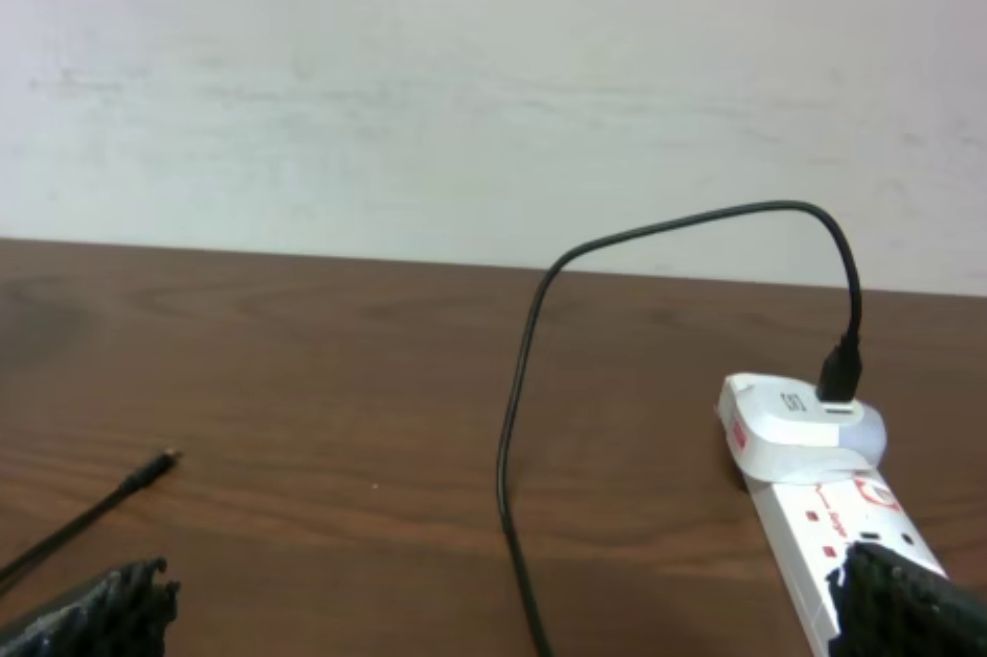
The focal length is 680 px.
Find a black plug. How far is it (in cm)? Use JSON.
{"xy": [837, 382], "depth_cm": 34.7}
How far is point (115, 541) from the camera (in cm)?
32.4
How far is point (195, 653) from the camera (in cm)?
27.4
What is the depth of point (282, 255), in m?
0.622
